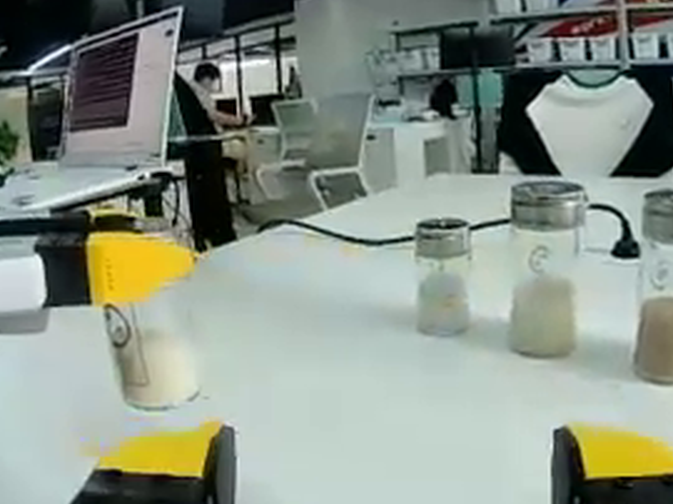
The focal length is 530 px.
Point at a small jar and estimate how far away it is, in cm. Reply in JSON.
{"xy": [544, 208], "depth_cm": 34.5}
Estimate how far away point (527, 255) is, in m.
0.358
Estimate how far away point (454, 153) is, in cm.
424.3
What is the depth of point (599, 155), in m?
1.195
